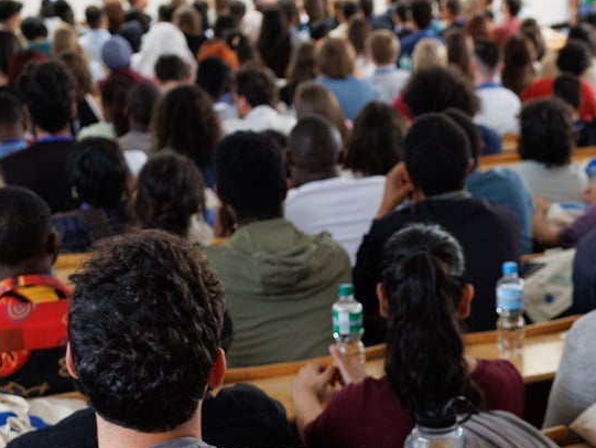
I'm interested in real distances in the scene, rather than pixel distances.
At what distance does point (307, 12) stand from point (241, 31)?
4.78 ft

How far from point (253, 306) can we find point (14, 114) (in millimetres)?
2073

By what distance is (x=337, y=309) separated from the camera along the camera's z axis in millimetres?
2937

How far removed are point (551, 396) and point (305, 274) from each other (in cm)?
81

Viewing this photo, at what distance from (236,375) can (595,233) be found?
1.26 meters

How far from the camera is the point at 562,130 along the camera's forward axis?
13.8 ft

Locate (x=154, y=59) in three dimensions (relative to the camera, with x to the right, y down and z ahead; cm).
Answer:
(-118, -136, 824)

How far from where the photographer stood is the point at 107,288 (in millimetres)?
1265

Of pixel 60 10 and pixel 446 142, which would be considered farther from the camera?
pixel 60 10

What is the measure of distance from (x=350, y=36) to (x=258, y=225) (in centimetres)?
552

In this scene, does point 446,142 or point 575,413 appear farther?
point 446,142

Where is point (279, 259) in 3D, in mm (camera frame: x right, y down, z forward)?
(-55, 104, 2922)

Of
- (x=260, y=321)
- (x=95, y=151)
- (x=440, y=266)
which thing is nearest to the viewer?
(x=440, y=266)

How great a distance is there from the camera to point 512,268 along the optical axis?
3168 millimetres

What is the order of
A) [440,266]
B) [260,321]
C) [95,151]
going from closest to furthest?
[440,266], [260,321], [95,151]

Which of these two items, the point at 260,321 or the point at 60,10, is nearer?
the point at 260,321

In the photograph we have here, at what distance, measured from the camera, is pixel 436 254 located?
246 cm

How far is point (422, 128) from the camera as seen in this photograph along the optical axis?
339 centimetres

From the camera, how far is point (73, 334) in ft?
4.19

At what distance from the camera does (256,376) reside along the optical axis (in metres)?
2.75

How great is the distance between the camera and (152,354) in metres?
1.23

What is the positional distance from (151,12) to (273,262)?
487 inches

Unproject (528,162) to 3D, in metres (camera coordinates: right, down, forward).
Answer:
(0.98, -0.26, 4.34)
